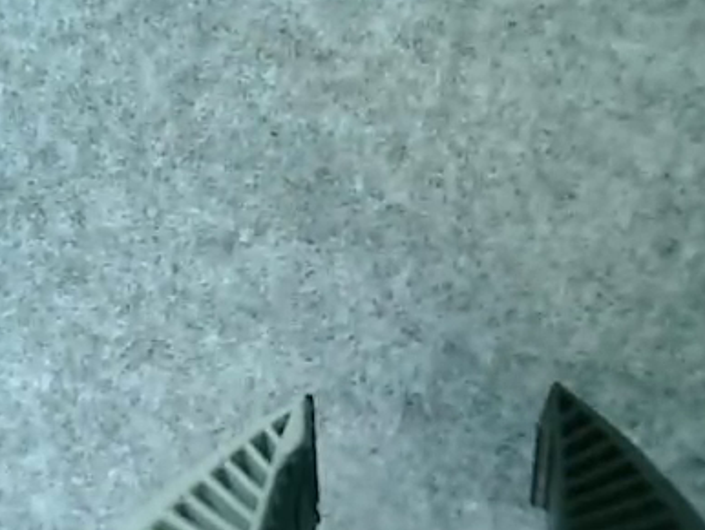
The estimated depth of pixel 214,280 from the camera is 6 inches.
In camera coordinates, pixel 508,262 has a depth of 5 inches.
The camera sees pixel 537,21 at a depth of 5 inches.
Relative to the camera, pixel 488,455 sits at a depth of 5 inches.
